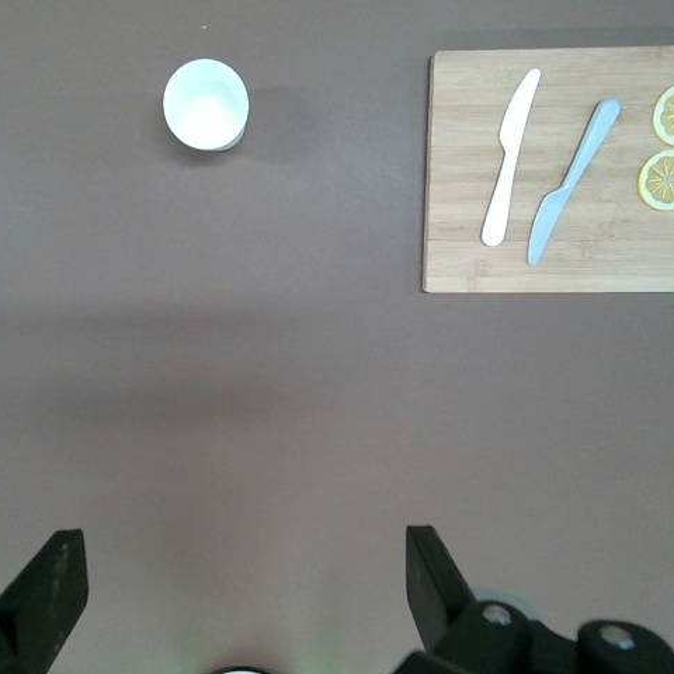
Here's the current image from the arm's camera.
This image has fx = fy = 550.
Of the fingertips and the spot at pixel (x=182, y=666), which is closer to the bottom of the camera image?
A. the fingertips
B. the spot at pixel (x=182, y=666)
B
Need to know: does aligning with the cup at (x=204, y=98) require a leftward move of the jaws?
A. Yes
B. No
A
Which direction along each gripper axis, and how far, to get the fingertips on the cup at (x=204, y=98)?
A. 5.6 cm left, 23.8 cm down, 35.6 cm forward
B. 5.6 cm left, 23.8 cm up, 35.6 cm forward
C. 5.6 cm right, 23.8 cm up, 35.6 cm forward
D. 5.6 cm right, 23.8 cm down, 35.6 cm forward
B
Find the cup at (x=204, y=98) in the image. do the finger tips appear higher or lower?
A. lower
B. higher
A
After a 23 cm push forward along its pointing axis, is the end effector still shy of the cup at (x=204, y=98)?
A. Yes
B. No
A
